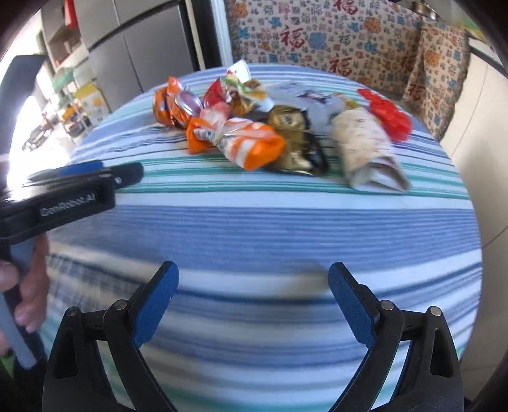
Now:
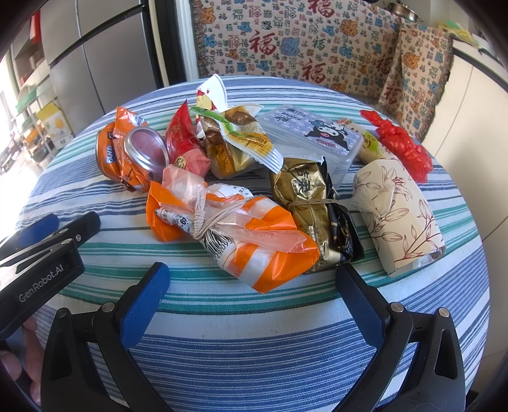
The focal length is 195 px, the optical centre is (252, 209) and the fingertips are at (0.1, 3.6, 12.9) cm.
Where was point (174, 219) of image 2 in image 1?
[203, 132]
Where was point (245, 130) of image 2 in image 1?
[254, 90]
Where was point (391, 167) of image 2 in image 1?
[357, 113]
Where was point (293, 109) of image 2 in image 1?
[295, 83]
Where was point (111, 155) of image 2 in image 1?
[164, 106]
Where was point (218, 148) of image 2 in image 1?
[237, 102]
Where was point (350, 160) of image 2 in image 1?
[327, 112]
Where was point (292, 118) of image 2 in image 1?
[291, 88]
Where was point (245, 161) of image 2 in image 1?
[251, 105]
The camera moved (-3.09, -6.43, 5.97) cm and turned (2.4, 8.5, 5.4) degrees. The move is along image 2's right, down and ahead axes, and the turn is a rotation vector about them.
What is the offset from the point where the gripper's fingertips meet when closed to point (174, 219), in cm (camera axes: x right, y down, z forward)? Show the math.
Same point in image 1: (203, 132)
Lens distortion: too large to triangulate
Depth by eye ~ 11.0 cm
Right of the camera ~ -4.6 cm
Down from the camera ~ 0.6 cm
From the fingertips = (right, down, depth) - fingertips = (-4.6, 0.6, 11.0) - (0.1, 3.6, 12.9) = (-4.7, -3.0, -1.9) cm
If I closed now, would that point be between the fingertips? no
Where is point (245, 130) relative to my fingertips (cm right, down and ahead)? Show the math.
Same point in image 1: (254, 90)
Lens distortion: significant, but it mostly cancels in the depth
Without the rotation = (254, 90) rotated by (-2.4, -8.5, -5.4) degrees = (214, 101)
Parallax in x = 214 - 245 = -31 px
Pixels from centre = 214 - 252 = -38 px
Depth = (focal length * move right - pixels from centre * move ahead) / parallax = (195 * (-3.09) - (-38) * 5.97) / (-31) = (-602.55 - (-226.86)) / (-31) = -375.69 / (-31) = 12.1 cm
Right of the camera ~ -0.5 cm
Down from the camera ~ -5.2 cm
From the fingertips = (right, down, depth) - fingertips = (-0.5, -5.2, 12.1) - (0.1, 3.6, 12.9) = (-0.6, -8.8, -0.8) cm
If I closed now, would that point be between the fingertips? no
